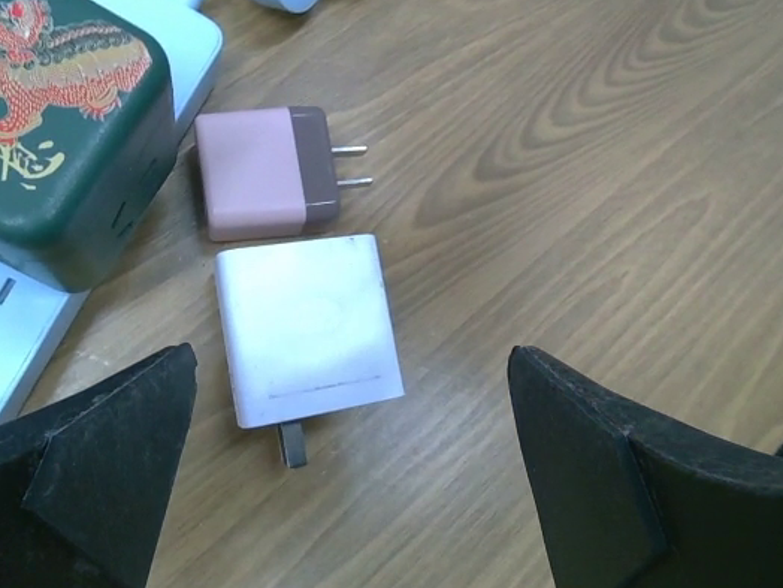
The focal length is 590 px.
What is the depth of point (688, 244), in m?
0.277
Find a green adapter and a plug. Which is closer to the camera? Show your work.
Green adapter: pixel (33, 114), depth ≈ 11.9 cm
Plug: pixel (302, 304), depth ≈ 18.6 cm
Compare the depths: 11.9 < 18.6
Closer: green adapter
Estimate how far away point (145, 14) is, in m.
0.189
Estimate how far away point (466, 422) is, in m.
0.228
